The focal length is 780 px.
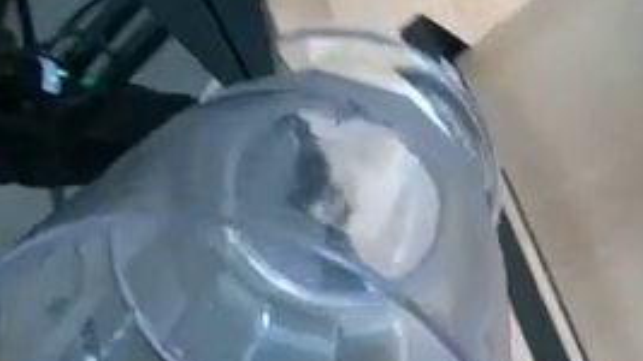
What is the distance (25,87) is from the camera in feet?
2.56

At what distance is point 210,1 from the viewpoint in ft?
0.48

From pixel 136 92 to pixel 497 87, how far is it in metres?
0.56

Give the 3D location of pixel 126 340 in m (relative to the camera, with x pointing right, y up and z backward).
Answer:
(-0.032, -0.027, -0.136)

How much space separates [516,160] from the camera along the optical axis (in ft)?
0.96

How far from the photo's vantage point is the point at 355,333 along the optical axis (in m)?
0.14

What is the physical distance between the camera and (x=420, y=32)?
11.82 inches

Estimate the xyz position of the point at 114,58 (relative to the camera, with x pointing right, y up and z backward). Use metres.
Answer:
(-0.190, 0.111, -0.790)

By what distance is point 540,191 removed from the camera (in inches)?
11.16

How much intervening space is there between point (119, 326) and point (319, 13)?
0.49 metres

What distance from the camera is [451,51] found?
32.0 centimetres

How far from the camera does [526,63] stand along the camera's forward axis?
11.79 inches

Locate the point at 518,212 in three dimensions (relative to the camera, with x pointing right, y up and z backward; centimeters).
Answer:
(7.4, -1.2, -28.6)

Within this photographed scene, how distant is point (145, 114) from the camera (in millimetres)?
794

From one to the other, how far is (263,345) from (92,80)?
70.4 centimetres
